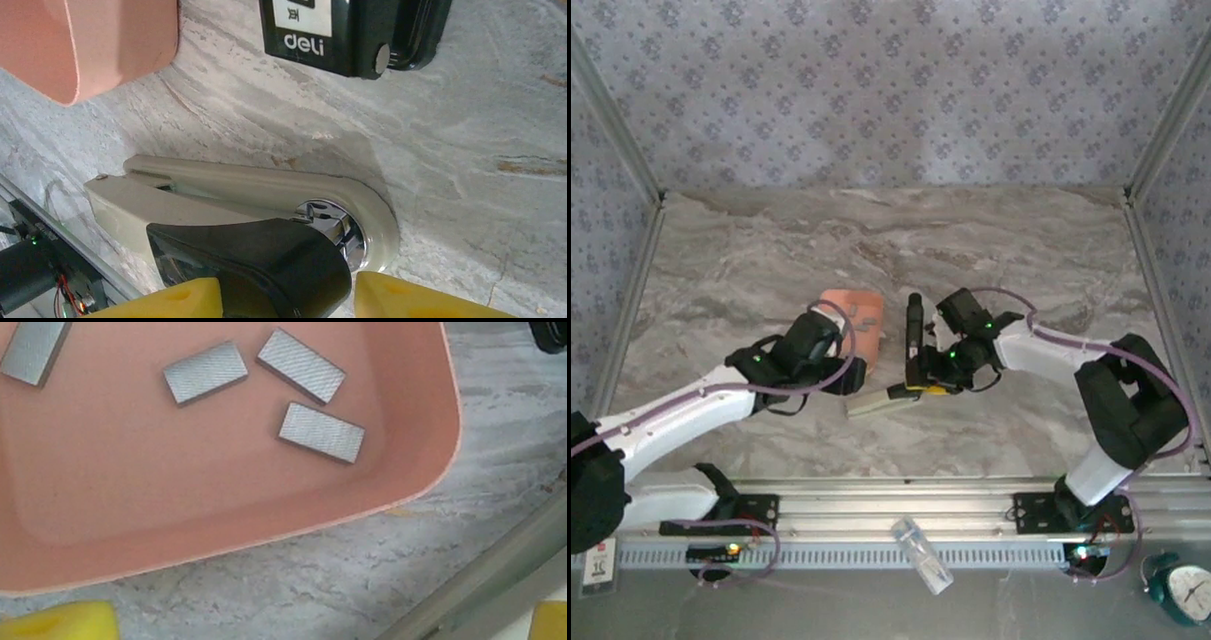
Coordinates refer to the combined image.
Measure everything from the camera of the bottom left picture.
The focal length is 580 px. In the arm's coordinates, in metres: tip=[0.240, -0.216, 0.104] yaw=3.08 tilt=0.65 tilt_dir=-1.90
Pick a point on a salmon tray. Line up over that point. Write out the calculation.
Salmon tray: at (131, 460)
Where the gripper would land: (266, 580)
Error right in the image ≈ -0.042 m
Error up in the image ≈ 0.035 m
Image right, in the arm's axes = (cos(yaw), sin(yaw)) = (cos(3.08), sin(3.08)) = (-0.998, 0.062)
Image up, in the arm's axes = (-sin(yaw), cos(yaw)) = (-0.062, -0.998)
Move = error right × image right + error up × image up = -0.042 × (-0.998, 0.062) + 0.035 × (-0.062, -0.998) = (0.040, -0.038) m
Target = tip + move = (0.240, -0.216) + (0.040, -0.038) = (0.280, -0.254) m
Length of the move = √(0.040² + (-0.038)²) = 0.055 m
Already lined up (within 0.02 m)? 0.055 ≥ 0.02, so no
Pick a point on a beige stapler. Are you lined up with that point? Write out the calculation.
Beige stapler: at (485, 637)
Where the gripper would land: (266, 580)
Error right in the image ≈ 0.056 m
Error up in the image ≈ -0.014 m
Image right, in the arm's axes = (cos(yaw), sin(yaw)) = (cos(3.08), sin(3.08)) = (-0.998, 0.062)
Image up, in the arm's axes = (-sin(yaw), cos(yaw)) = (-0.062, -0.998)
Move = error right × image right + error up × image up = 0.056 × (-0.998, 0.062) + (-0.014) × (-0.062, -0.998) = (-0.055, 0.017) m
Target = tip + move = (0.240, -0.216) + (-0.055, 0.017) = (0.185, -0.199) m
Length of the move = √((-0.055)² + 0.017²) = 0.058 m
Lined up (within 0.02 m)? 0.058 ≥ 0.02, so no
